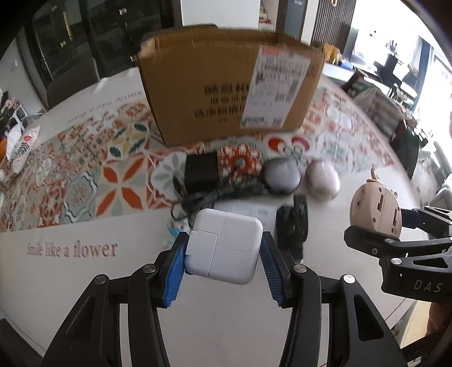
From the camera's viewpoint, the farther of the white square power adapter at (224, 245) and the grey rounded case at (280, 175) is the grey rounded case.
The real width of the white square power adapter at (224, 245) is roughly 4.3 cm.
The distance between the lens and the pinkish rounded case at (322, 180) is 20.1 cm.
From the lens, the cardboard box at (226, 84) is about 17.5 cm away.
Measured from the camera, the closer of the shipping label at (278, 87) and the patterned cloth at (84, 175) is the shipping label.
